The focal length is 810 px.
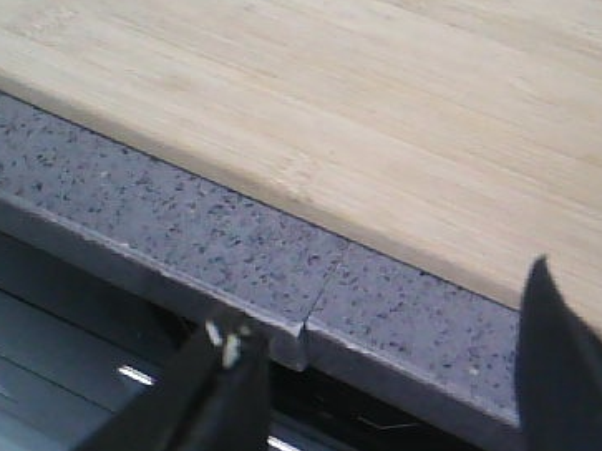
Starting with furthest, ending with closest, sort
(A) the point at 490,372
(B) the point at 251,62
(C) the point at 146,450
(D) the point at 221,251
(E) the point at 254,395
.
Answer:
1. (B) the point at 251,62
2. (D) the point at 221,251
3. (A) the point at 490,372
4. (E) the point at 254,395
5. (C) the point at 146,450

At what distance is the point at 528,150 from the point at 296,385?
156 mm

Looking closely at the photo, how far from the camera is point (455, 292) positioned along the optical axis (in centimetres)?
30.1

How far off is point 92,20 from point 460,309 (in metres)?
0.20

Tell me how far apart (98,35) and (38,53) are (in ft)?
0.08

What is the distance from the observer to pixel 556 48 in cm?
33.8

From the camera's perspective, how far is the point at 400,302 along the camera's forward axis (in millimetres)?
301

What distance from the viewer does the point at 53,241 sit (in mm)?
341

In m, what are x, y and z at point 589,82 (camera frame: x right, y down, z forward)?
(0.120, -0.059, 0.327)

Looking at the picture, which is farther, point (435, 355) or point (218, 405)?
point (435, 355)

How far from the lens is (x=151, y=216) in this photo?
1.064 ft

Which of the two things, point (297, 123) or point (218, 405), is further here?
point (297, 123)

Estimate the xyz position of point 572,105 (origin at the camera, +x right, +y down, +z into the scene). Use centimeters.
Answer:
(11.0, -4.8, 32.2)

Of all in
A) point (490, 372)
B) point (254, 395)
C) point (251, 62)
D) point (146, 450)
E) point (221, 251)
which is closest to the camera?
point (146, 450)

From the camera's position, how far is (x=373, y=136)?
0.32m

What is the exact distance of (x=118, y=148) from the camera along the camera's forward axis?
1.116ft

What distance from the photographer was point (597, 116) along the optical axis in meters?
0.32

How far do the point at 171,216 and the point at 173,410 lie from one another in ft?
0.79

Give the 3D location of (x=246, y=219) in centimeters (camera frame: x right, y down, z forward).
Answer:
(-2.1, -0.2, 32.1)

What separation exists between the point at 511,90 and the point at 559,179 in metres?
0.05

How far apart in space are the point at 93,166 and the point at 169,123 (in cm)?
3.7

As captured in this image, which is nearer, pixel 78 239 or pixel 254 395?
pixel 254 395

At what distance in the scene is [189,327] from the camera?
42.7 centimetres
